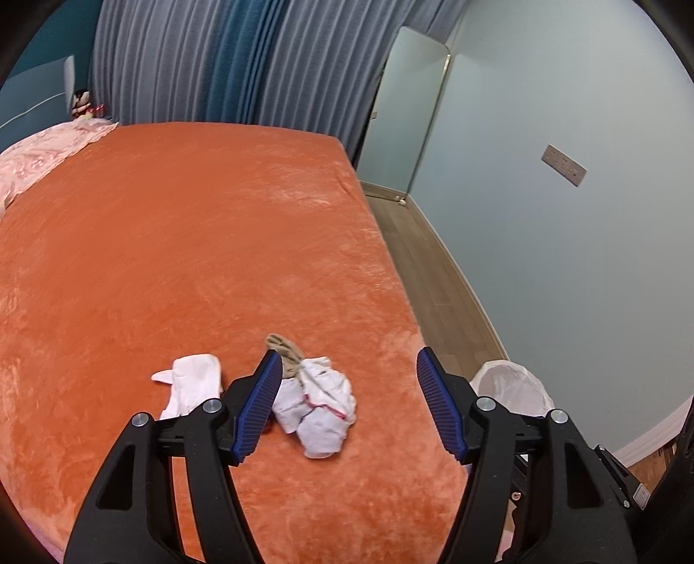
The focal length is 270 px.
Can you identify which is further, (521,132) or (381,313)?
(521,132)

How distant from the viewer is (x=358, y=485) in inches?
10.37

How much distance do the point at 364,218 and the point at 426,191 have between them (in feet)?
4.536

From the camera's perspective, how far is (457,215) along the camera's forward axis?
154.4cm

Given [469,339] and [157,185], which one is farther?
[469,339]

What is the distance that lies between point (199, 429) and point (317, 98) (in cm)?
199.5

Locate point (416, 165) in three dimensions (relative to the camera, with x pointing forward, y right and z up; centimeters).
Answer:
(202.1, 57.0, 96.4)

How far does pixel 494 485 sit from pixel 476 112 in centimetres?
187.4

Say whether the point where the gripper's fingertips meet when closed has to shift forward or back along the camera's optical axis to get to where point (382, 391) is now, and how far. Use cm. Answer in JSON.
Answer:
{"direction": "forward", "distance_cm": 24.6}

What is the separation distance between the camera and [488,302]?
128.0cm

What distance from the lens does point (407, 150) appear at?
6.357 ft

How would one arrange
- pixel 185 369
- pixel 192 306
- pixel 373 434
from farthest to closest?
pixel 192 306, pixel 373 434, pixel 185 369

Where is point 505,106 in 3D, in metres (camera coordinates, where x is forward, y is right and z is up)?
(1.079, 0.900, 1.003)

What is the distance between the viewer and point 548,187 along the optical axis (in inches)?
35.59

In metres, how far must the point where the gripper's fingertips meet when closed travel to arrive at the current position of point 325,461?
0.244

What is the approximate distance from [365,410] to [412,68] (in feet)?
7.137

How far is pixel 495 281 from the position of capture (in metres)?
1.238

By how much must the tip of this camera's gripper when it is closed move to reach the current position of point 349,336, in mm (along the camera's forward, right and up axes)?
(306, 3, -56)

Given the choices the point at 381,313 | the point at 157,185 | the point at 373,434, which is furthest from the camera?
the point at 157,185

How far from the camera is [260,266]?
1.631 feet

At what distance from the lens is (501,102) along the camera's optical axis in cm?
110.2

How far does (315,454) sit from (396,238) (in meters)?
1.541

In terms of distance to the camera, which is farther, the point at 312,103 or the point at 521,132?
the point at 312,103

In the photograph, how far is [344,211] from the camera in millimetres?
735

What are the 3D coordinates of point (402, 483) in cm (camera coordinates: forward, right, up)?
(27.5, 7.3, -26.6)

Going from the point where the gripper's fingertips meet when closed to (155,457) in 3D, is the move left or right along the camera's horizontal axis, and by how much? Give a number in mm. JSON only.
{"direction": "left", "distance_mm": 58}

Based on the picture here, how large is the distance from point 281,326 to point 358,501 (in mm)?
285
